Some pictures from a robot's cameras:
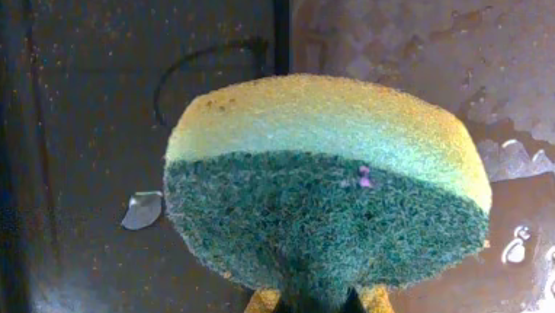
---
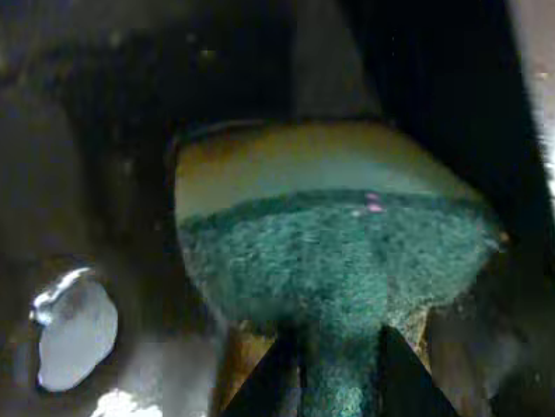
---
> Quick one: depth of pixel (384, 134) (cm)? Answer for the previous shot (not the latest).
7.3 cm
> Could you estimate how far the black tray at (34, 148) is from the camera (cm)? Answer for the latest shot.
9.2 cm
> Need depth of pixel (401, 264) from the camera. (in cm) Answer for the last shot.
7.9 cm
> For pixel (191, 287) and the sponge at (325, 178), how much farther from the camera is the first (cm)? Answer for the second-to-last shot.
23.0 cm
